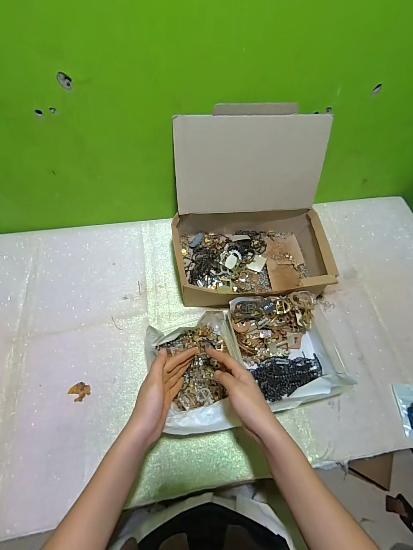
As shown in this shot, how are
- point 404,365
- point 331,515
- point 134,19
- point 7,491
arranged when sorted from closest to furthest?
point 331,515 < point 134,19 < point 7,491 < point 404,365

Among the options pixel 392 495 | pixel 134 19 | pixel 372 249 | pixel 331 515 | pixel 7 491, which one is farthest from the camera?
pixel 392 495

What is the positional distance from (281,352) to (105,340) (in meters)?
0.378

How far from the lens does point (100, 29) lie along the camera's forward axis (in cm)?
37.2

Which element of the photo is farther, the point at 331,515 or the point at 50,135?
the point at 50,135

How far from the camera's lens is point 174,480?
443 millimetres

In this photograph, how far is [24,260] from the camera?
2.019ft

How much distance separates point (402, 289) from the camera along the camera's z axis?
2.046ft

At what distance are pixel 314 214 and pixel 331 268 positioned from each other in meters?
0.144

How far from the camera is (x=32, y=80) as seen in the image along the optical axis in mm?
395

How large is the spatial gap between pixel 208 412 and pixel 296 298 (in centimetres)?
26.7

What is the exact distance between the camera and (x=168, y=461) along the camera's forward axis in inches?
17.92

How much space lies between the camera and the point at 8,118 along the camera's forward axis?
43.6 cm

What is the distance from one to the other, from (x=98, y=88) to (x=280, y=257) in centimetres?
50.4

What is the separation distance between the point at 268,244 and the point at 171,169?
0.302 meters

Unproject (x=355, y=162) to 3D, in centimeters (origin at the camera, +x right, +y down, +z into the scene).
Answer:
(37.1, -28.0, 64.0)

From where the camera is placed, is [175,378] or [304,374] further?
[304,374]

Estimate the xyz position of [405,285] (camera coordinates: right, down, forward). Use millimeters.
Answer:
(488, 26, 630)

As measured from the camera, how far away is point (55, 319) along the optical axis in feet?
1.844

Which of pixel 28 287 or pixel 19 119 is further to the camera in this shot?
pixel 28 287

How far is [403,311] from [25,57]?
86.2 centimetres

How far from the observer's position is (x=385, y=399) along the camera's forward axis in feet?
1.682

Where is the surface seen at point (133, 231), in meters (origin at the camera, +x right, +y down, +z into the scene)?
(-0.191, -0.114, 0.672)
